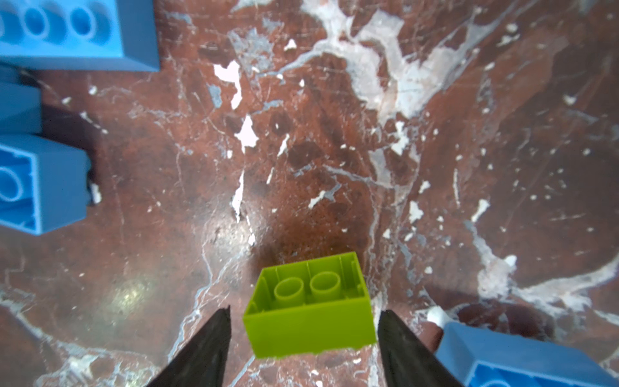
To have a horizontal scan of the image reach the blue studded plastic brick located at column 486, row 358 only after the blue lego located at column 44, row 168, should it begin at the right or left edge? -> left
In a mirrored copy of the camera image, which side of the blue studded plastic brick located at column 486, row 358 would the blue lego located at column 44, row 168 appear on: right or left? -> right
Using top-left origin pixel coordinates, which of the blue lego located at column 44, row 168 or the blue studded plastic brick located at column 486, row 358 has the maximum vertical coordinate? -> the blue studded plastic brick
